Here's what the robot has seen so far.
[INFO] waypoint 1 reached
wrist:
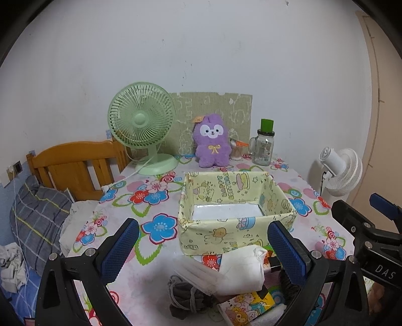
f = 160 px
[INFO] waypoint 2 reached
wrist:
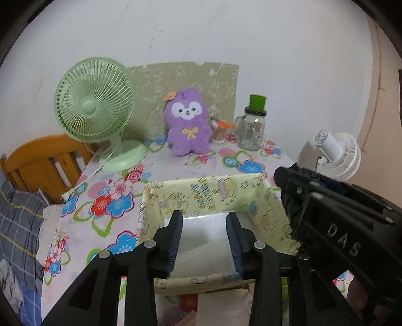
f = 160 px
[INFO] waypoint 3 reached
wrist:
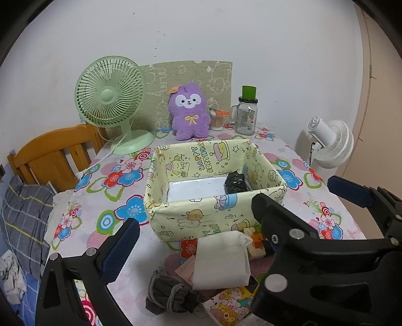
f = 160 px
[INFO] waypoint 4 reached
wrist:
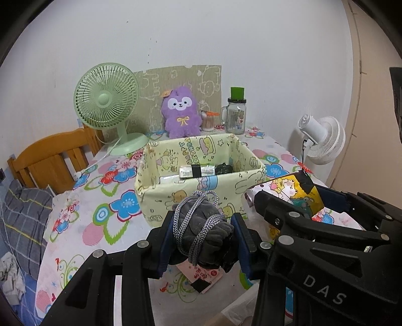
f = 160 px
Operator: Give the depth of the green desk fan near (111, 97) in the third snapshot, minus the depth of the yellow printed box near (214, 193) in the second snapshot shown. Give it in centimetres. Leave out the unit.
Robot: 5.8
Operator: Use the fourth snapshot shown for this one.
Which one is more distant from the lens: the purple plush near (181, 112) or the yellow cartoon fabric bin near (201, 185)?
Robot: purple plush
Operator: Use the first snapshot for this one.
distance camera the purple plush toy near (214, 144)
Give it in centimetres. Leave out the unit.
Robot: 56.4
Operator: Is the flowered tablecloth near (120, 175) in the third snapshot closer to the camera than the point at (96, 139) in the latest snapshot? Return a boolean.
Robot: True
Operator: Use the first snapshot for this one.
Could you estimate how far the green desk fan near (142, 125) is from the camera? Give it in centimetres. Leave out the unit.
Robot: 41.2
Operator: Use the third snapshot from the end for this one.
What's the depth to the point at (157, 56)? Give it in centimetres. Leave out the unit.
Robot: 37.3
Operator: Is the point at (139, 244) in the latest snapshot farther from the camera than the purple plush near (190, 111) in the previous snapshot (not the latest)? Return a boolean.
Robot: False
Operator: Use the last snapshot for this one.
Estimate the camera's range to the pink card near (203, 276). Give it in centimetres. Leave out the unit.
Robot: 17.9
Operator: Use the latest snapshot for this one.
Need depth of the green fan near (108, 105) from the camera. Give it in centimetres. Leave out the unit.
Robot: 35.0
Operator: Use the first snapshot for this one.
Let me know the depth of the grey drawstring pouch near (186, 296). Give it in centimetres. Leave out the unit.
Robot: 16.8
